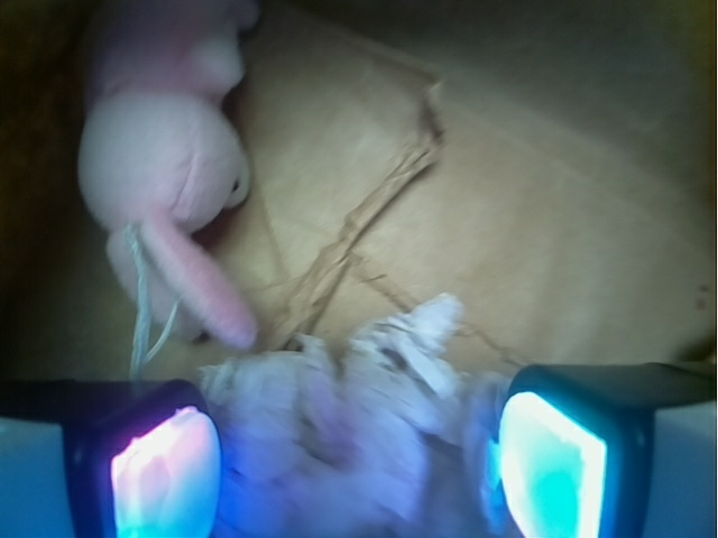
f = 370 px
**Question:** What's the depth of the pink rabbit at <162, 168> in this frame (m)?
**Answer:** 0.071 m

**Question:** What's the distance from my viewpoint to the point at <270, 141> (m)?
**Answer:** 0.105 m

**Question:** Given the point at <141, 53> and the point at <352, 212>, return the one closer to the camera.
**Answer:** the point at <141, 53>

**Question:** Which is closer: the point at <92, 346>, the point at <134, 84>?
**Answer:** the point at <134, 84>

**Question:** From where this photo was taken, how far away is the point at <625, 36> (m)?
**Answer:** 0.090 m

